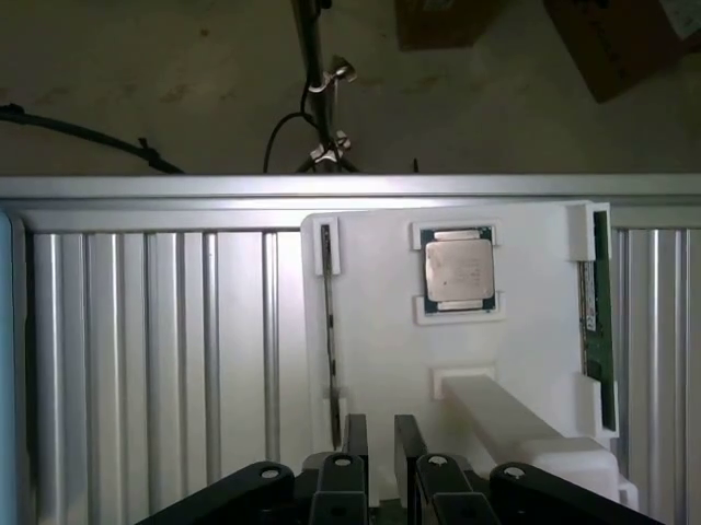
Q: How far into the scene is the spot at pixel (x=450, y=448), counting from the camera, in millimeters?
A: 280
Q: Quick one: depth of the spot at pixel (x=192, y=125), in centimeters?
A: 112.9
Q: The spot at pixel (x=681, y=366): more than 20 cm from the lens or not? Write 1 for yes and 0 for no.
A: 1
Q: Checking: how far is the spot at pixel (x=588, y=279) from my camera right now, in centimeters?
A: 27.3
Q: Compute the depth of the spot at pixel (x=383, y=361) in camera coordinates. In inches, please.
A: 11.0
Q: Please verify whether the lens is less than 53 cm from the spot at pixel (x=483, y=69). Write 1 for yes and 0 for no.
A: 0
